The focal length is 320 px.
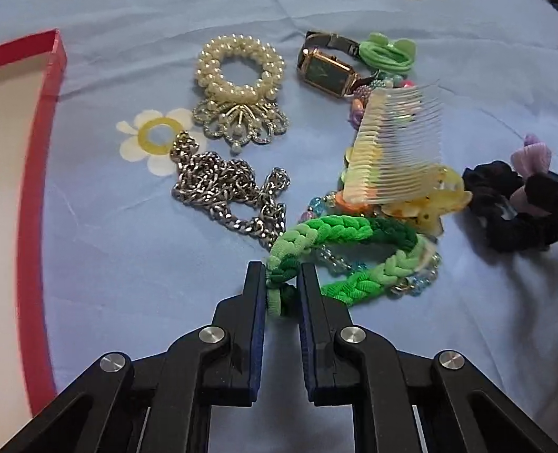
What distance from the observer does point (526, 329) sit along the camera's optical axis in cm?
14.5

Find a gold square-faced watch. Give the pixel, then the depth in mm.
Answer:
(329, 73), 189 mm

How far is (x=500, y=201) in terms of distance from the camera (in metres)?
0.158

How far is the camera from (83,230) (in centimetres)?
13.5

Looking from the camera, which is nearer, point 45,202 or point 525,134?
point 45,202

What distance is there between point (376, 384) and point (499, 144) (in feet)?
0.756

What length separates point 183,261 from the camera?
139 millimetres

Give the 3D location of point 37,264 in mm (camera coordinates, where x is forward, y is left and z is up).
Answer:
(117, 109, -21)

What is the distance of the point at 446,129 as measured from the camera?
0.201 m

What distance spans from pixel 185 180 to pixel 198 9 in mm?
159

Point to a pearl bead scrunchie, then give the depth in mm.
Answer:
[240, 66], 191 mm

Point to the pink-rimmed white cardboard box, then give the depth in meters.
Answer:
(42, 139), 0.136 meters

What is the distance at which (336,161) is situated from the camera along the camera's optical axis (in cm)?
17.5

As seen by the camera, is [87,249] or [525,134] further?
[525,134]

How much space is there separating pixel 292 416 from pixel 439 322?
0.083 m

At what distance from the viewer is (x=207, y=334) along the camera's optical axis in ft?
0.263

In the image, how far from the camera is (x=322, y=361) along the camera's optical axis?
0.250 feet

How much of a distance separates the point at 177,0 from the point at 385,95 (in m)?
0.186

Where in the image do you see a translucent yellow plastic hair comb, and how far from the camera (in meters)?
(395, 150), 0.156 meters

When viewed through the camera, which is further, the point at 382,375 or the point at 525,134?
the point at 525,134

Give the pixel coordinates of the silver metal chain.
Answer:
(227, 192)

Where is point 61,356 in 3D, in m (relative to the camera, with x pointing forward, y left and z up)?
(0.110, 0.093, -0.060)
